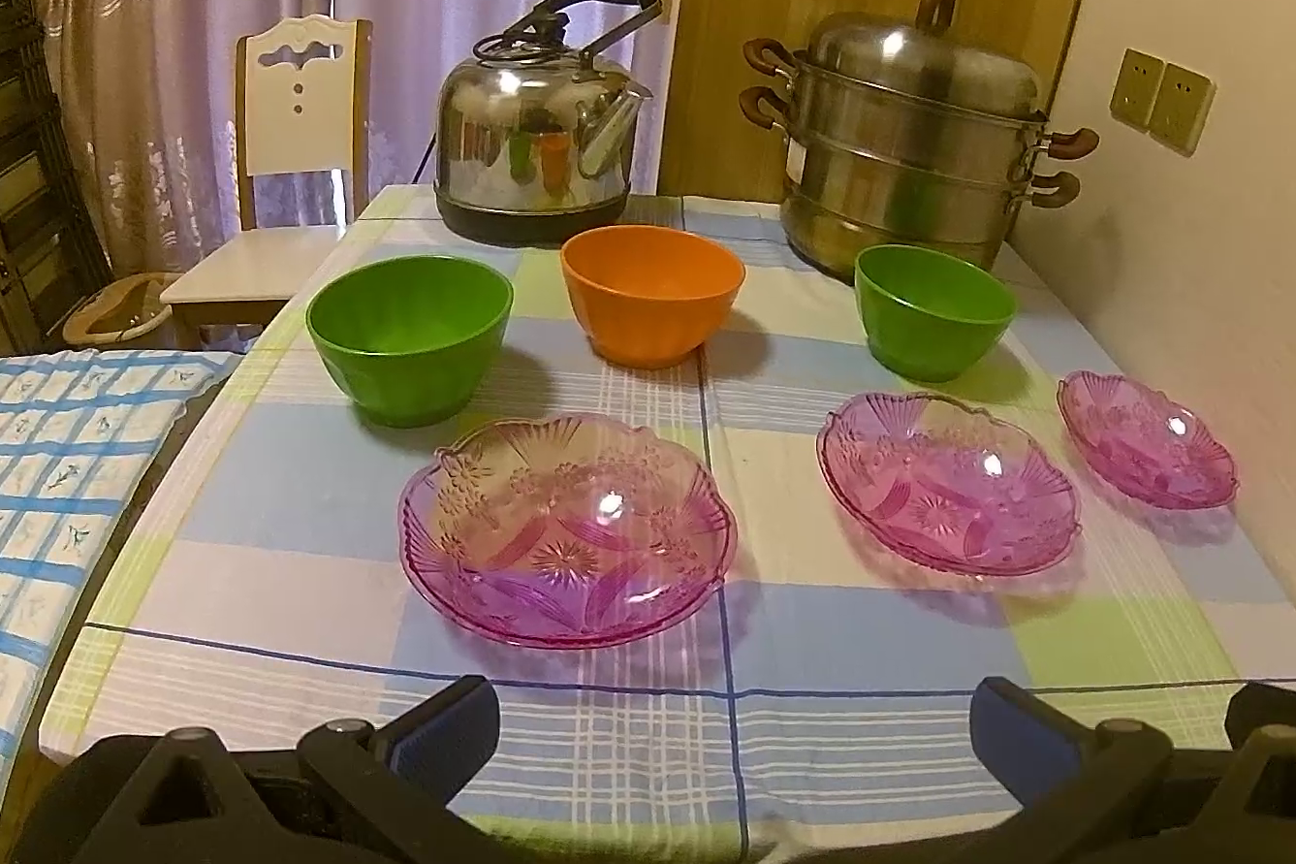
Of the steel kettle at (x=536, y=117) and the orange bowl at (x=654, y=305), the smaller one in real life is the orange bowl.
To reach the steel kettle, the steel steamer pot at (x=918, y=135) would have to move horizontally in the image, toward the left.
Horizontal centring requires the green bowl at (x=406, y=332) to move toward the right.
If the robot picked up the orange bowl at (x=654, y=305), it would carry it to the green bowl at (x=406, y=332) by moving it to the left in the frame.
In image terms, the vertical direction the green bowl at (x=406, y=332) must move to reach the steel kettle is up.
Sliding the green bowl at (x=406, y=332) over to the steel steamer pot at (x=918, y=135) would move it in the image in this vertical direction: up.
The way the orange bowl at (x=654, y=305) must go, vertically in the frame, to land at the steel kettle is up.
